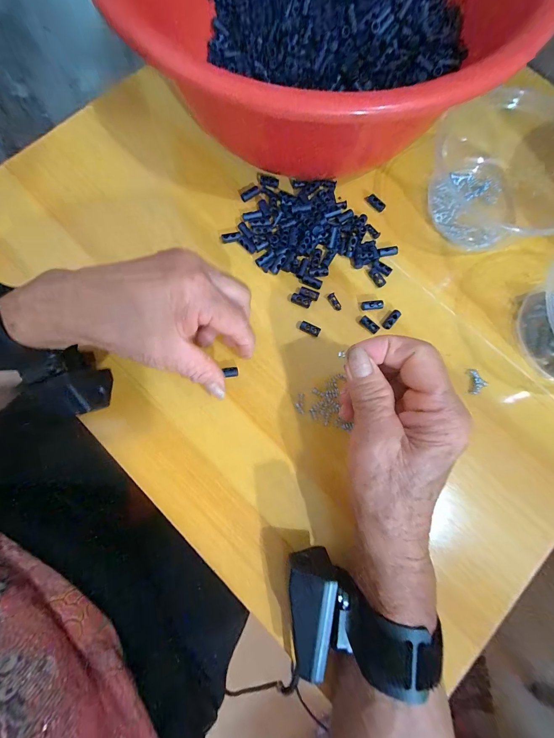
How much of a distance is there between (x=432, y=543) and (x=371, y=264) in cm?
25.0

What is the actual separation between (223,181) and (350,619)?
0.374 metres

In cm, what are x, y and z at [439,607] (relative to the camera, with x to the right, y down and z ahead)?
(13.0, 19.1, 23.5)

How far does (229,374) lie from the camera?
25.1 centimetres

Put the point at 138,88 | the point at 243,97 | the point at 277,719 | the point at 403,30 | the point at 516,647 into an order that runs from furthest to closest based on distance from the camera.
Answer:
the point at 516,647 → the point at 277,719 → the point at 138,88 → the point at 403,30 → the point at 243,97

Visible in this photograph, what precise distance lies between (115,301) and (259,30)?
333 millimetres

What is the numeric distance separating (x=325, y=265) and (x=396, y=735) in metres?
0.317

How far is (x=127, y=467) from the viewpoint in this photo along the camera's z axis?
0.781ft

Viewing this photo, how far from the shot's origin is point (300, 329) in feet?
0.862

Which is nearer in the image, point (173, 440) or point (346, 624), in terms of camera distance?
point (346, 624)

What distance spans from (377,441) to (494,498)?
0.553 feet

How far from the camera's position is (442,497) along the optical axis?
25.4 centimetres

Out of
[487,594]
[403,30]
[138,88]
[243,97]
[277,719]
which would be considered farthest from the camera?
[277,719]

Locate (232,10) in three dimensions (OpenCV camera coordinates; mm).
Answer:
(-46, -371, 304)

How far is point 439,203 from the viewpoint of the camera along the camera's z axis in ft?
0.938

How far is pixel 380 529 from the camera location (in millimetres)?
162

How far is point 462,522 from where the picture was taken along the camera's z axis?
0.246 metres

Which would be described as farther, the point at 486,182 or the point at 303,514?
the point at 486,182

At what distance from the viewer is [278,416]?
25.1cm

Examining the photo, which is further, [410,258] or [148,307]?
[410,258]

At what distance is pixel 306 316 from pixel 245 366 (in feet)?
0.236

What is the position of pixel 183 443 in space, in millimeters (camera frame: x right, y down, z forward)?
(-78, 62, 245)

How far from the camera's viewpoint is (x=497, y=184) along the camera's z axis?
0.285 meters
